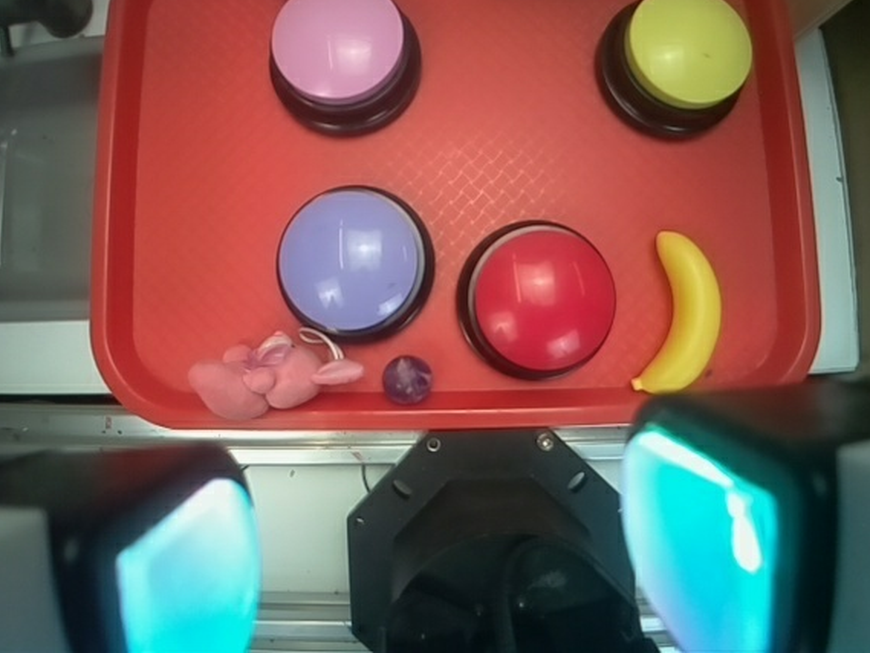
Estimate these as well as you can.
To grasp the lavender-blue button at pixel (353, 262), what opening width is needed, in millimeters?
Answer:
Approximately 80 mm.
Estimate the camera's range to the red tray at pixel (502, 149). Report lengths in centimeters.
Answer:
Approximately 29.4 cm.
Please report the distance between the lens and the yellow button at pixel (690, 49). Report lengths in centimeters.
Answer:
Approximately 26.1 cm.
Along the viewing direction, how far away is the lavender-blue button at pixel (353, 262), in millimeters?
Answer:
Approximately 255 mm.
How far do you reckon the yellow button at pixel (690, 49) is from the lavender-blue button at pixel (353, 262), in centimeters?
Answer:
Approximately 21.1 cm.
